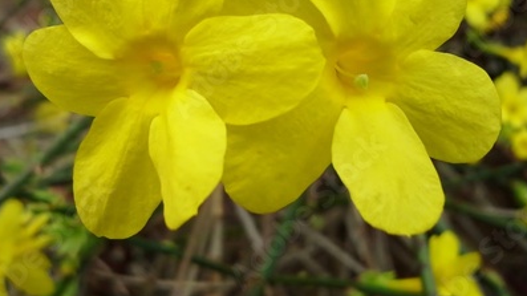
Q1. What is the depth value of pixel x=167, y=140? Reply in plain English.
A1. Pixel x=167, y=140 is at a depth of 0.094 m.

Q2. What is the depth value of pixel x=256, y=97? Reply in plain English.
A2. Pixel x=256, y=97 is at a depth of 0.092 m.

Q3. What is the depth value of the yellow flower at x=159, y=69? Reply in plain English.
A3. The yellow flower at x=159, y=69 is at a depth of 0.102 m.

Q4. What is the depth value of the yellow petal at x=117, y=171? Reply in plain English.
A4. The yellow petal at x=117, y=171 is at a depth of 0.097 m.

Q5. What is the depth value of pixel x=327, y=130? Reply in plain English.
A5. Pixel x=327, y=130 is at a depth of 0.096 m.

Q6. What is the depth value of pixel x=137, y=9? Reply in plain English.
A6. Pixel x=137, y=9 is at a depth of 0.099 m.

